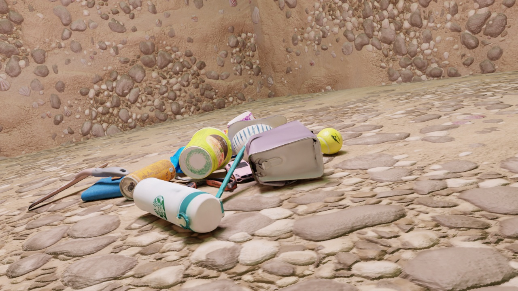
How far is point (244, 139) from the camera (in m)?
0.914
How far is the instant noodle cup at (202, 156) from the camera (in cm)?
88.0
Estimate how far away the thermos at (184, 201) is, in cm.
63.2
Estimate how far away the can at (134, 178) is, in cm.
88.3
